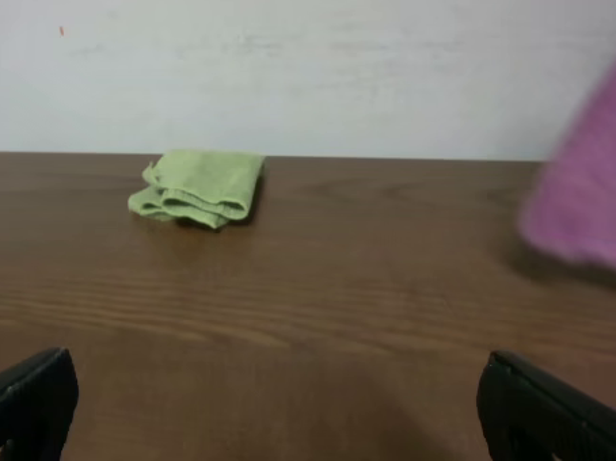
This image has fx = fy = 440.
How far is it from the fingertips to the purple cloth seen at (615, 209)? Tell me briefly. It's 31.8 cm.
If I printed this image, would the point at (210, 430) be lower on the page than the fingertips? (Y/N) Y.
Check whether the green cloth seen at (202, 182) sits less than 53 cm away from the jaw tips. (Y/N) Y
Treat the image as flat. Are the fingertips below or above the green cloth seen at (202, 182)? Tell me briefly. In the image, the fingertips are below the green cloth seen at (202, 182).
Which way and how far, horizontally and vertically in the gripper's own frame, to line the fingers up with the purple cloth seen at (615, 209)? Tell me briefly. Go 23.7 cm to the right and 5.6 cm down.
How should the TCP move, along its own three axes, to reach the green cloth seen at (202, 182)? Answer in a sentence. Shift 7.7 cm to the left, 10.5 cm down and 37.8 cm forward.
